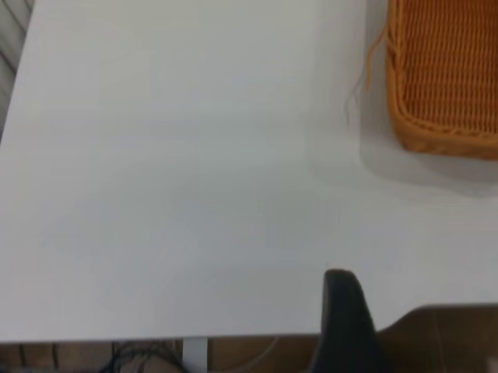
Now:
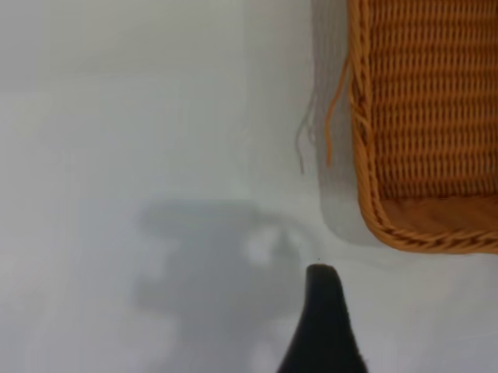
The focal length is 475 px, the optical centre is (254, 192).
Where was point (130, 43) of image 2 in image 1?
[233, 31]
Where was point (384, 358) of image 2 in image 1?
[405, 271]
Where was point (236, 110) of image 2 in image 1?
[301, 78]
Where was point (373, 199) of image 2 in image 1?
[398, 101]
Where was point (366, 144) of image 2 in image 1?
[395, 66]
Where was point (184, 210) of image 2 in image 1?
[253, 137]
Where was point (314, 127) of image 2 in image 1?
[360, 94]
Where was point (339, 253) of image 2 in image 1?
[372, 184]
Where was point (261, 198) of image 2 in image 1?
[313, 137]
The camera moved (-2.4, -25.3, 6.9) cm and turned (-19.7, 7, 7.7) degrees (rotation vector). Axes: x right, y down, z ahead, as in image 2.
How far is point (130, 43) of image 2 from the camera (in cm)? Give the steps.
Match in image 1: (233, 31)
Lens distortion: small
Corrected for the turn = (233, 31) rotated by (19.7, -7, -7.7) degrees = (124, -180)
Disparity in y = -180 - 43 = -223 px
Pixels from centre = -180 - 192 = -372 px
Depth = (focal length × move down - pixels from centre × move ahead) / disparity = (475 × (-25.3) - (-372) × 6.9) / (-223) = (-12017.5 - (-2566.8)) / (-223) = -9450.7 / (-223) = 42.4 cm
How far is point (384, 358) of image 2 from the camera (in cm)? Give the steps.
Match in image 1: (405, 271)
Lens distortion: small
Corrected for the turn = (405, 271) rotated by (19.7, -7, -7.7) degrees = (342, 90)
Disparity in y = 90 - 358 = -268 px
Pixels from centre = 90 - 192 = -102 px
Depth = (focal length × move down - pixels from centre × move ahead) / disparity = (475 × (-25.3) - (-102) × 6.9) / (-268) = (-12017.5 - (-703.8)) / (-268) = -11313.7 / (-268) = 42.2 cm
